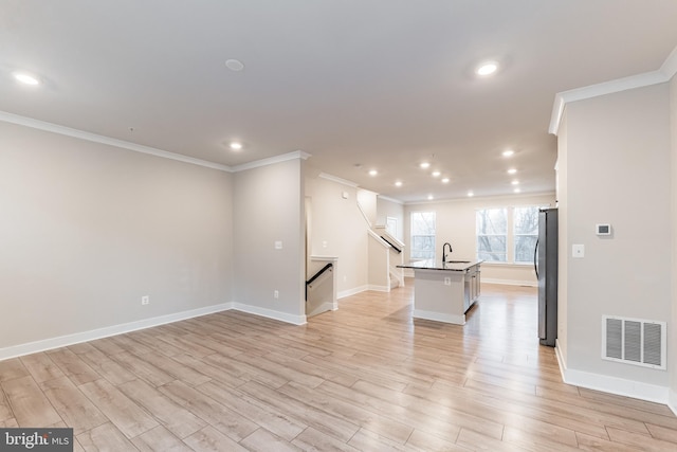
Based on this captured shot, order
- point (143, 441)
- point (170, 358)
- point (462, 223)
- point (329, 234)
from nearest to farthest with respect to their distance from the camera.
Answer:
point (143, 441)
point (170, 358)
point (329, 234)
point (462, 223)

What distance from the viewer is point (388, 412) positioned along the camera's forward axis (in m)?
2.24

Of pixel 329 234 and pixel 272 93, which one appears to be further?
pixel 329 234

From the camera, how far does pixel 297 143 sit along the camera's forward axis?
418 centimetres

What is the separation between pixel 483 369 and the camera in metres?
3.00

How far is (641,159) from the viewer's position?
2455mm

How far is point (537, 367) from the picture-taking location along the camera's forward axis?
3064 millimetres

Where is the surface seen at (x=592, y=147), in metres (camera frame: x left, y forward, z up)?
(-2.33, 2.63, 0.72)

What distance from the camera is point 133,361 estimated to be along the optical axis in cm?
319

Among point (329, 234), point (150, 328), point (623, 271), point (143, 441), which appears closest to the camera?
point (143, 441)

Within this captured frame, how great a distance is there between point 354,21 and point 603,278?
2977 mm

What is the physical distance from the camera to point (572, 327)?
271 centimetres

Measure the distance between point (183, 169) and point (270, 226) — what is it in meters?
1.74

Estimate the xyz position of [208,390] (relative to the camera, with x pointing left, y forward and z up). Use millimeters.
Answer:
(1173, 2598, -1484)

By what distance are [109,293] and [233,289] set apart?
77.7 inches

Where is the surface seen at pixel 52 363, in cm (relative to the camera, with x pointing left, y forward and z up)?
(311, 312, -150)

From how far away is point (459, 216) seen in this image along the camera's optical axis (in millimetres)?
9461

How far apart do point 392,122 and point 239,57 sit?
1.84m

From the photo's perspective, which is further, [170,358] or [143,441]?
[170,358]

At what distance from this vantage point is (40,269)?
3447 millimetres

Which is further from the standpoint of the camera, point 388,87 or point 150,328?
point 150,328

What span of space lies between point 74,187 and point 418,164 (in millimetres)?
5196

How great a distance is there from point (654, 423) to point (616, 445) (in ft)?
1.72
